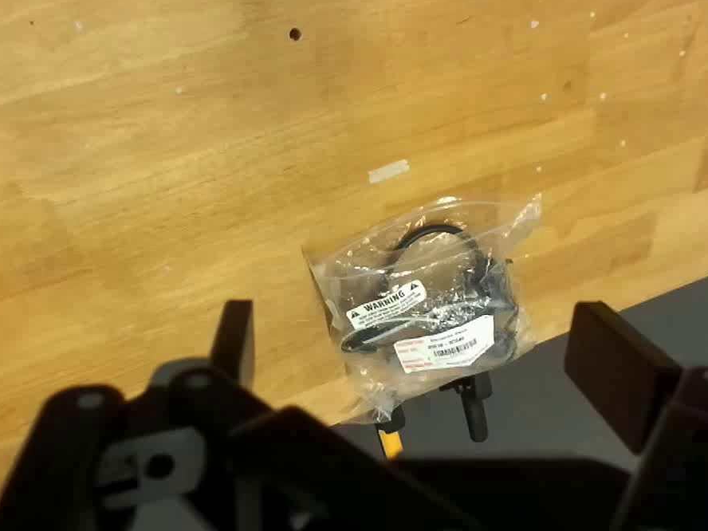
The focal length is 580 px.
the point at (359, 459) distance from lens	0.087 metres
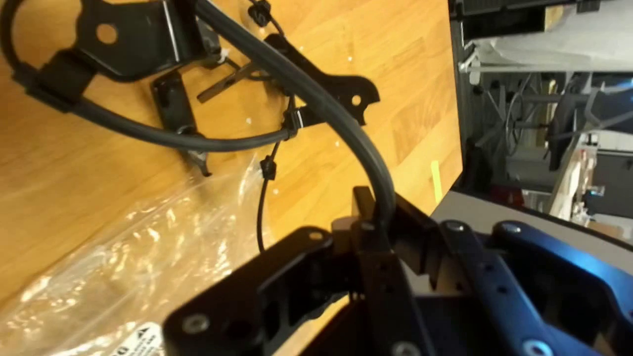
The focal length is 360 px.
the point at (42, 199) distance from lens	0.219 metres
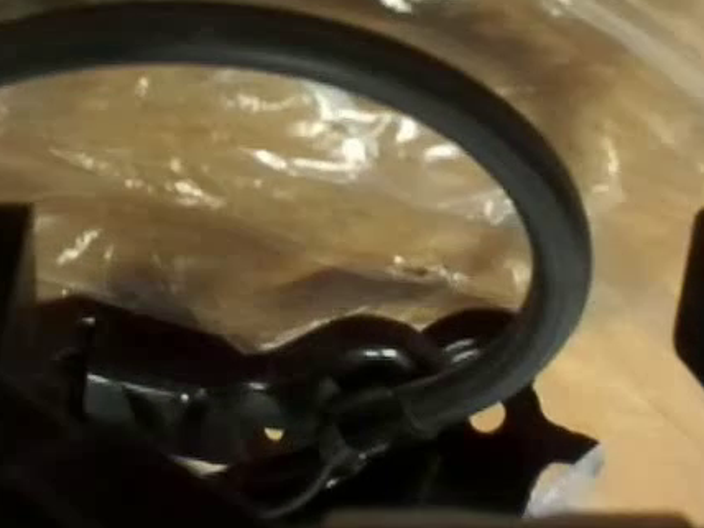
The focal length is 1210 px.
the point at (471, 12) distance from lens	0.146 metres
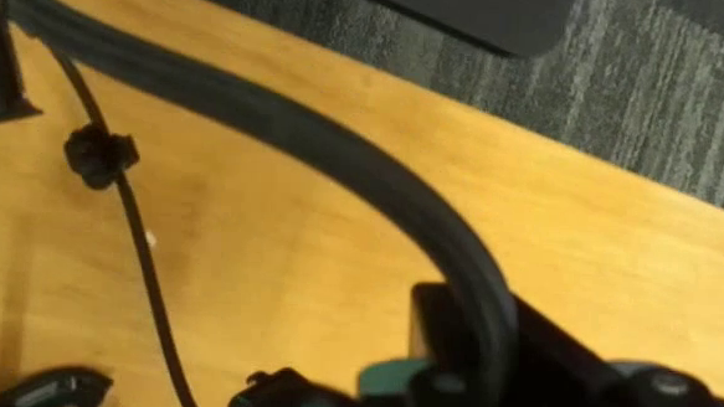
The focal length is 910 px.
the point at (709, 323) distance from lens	0.492 metres
